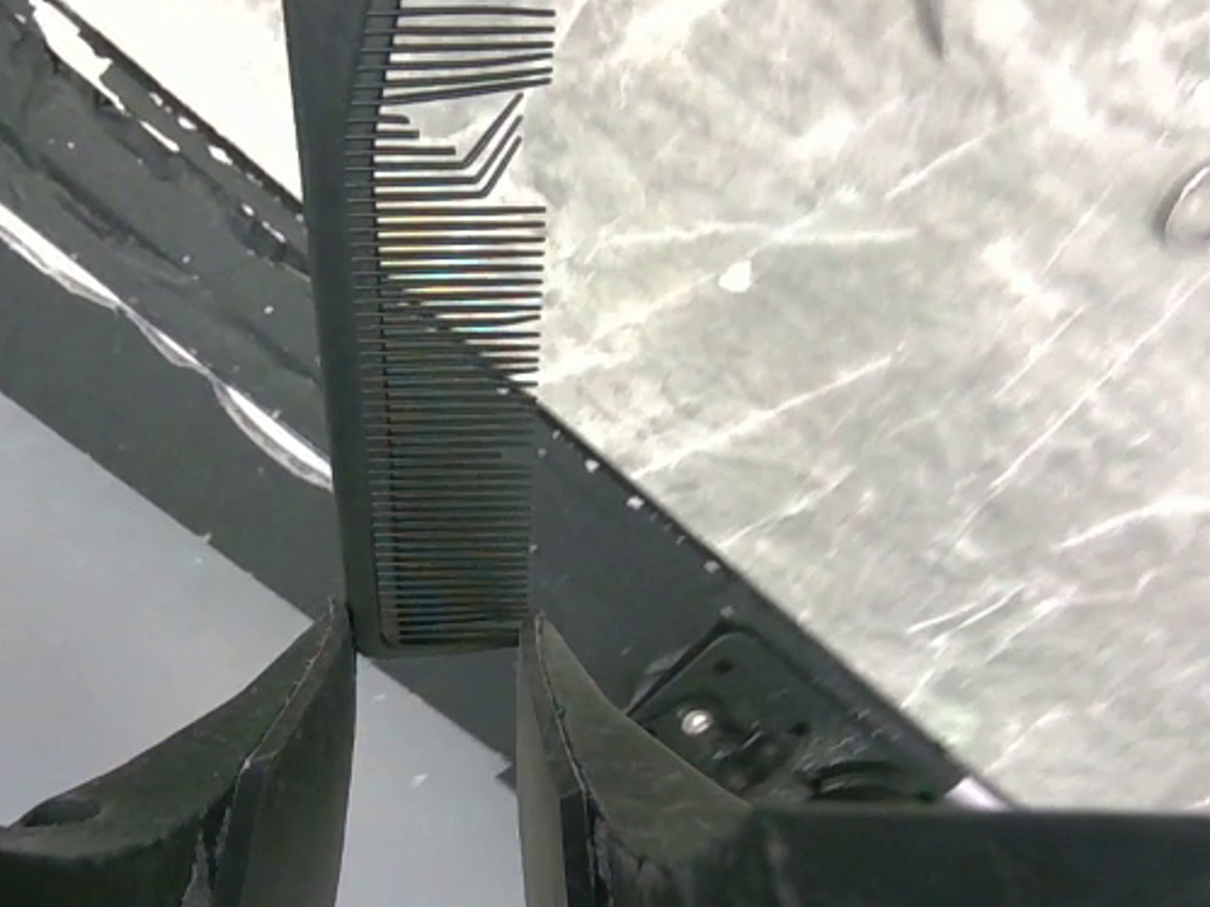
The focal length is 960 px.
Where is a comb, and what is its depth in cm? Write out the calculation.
Location: (425, 265)
Opposite edges: (316, 299), (541, 299)
Size in pixels = 541 - 316 = 225 px
Actual size ≈ 2.7 cm
Distance = focal length * actual size / size in pixels = 960 * 2.7 / 225 = 11.5 cm
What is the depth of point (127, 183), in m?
0.309
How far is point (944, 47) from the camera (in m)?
0.277
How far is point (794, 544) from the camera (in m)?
0.339
